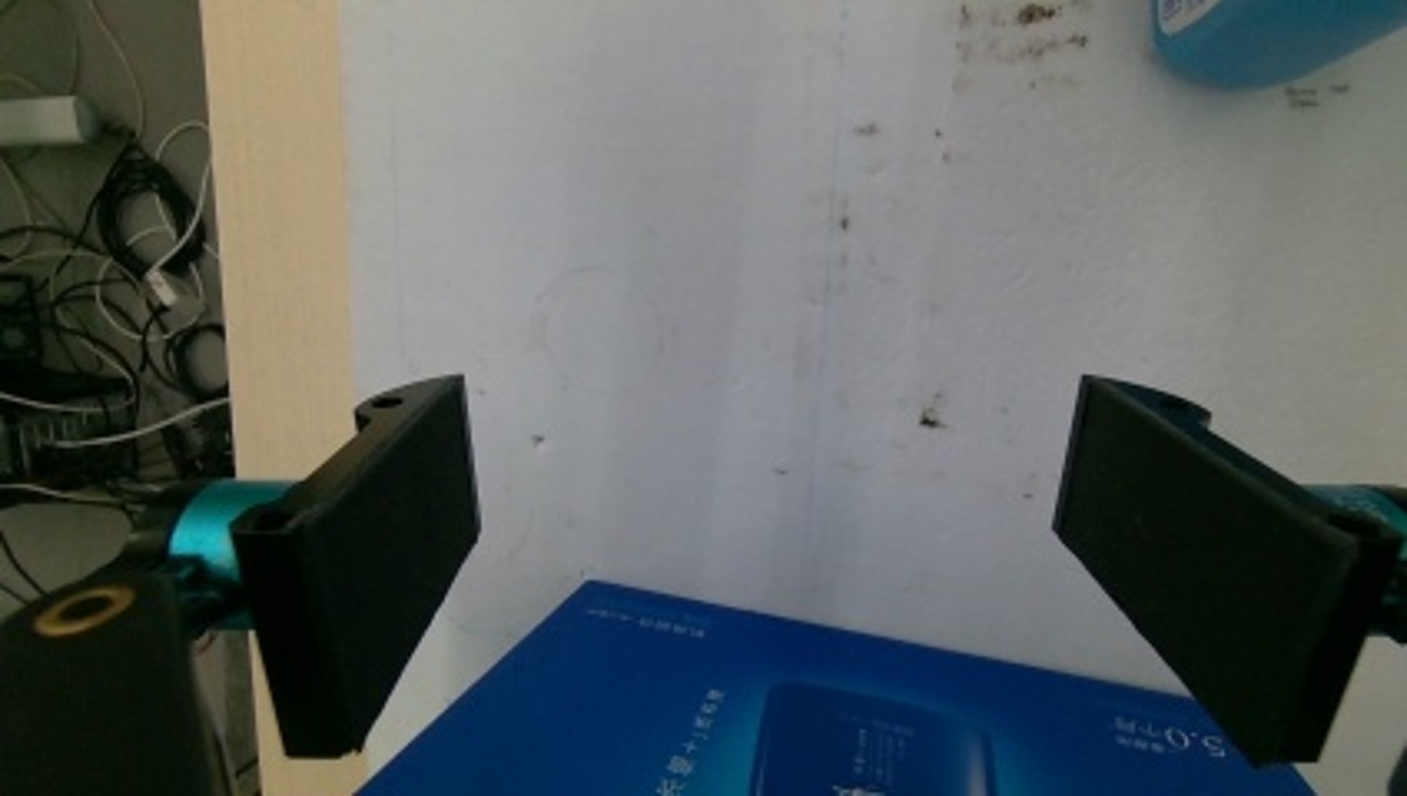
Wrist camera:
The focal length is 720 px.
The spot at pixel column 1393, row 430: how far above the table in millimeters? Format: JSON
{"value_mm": 0}
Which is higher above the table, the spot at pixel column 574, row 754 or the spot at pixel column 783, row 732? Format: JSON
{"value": "spot at pixel column 574, row 754"}
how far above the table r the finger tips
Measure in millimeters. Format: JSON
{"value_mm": 152}
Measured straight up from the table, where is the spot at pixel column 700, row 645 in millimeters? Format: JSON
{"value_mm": 33}
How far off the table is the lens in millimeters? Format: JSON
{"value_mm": 261}
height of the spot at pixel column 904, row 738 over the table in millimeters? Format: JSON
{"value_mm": 60}
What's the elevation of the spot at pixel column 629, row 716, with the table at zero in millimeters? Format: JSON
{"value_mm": 80}
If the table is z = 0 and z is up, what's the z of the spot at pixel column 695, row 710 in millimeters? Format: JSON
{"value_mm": 70}
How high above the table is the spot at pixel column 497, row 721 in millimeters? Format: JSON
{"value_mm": 96}
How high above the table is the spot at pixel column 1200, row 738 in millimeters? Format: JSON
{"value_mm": 25}
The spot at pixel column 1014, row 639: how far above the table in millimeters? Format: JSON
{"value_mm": 0}
